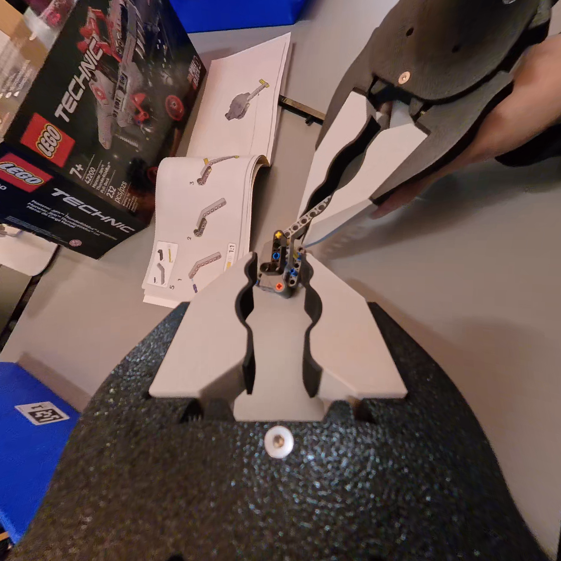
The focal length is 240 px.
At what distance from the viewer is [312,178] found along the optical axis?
0.173 meters

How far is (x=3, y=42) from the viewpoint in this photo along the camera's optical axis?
9.91 inches

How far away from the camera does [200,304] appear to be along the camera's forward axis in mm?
94

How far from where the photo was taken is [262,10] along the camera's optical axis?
325 millimetres

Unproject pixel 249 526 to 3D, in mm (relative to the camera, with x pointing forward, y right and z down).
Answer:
(39, -5, 41)

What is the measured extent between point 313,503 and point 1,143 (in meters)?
0.300

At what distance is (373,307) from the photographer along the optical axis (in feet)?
0.305

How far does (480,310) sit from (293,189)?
0.662ft

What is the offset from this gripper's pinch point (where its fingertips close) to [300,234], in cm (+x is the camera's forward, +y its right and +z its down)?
(2.8, 1.5, -2.1)

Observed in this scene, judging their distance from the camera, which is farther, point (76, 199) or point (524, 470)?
point (76, 199)

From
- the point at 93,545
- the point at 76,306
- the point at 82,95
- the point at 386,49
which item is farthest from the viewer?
the point at 76,306

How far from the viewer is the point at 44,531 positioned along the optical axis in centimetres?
4.2

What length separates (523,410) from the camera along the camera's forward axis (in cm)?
15.9

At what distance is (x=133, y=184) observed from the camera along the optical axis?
0.281 m

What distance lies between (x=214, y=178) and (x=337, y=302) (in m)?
0.217

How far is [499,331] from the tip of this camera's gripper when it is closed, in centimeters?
17.1

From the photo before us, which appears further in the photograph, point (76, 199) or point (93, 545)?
point (76, 199)

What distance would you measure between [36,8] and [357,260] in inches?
15.83

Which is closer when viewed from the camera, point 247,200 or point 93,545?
point 93,545

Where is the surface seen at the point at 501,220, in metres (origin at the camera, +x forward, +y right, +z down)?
(0.192, 0.180, -0.049)

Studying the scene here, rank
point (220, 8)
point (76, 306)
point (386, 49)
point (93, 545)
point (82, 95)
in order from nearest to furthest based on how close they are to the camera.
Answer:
point (93, 545) < point (386, 49) < point (82, 95) < point (76, 306) < point (220, 8)

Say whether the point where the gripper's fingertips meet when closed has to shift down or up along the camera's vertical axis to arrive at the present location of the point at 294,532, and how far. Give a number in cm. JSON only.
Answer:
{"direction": "down", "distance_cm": 5.6}

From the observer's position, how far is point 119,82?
249 millimetres

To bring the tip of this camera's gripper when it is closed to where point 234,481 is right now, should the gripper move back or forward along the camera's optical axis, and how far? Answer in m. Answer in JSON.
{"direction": "back", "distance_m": 0.108}

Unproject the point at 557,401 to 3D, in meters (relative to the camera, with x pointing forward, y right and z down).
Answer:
(0.155, 0.182, 0.080)

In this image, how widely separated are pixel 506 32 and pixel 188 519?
0.630ft
